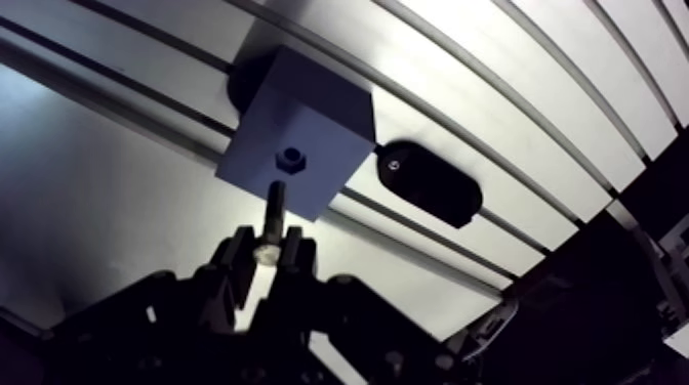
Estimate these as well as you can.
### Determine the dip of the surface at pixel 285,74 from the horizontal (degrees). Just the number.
87

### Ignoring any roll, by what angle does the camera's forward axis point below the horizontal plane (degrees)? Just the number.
54

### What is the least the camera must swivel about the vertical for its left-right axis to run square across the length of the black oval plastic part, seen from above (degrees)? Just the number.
71

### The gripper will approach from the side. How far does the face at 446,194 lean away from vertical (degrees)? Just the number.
29

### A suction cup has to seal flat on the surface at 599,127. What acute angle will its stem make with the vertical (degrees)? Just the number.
0

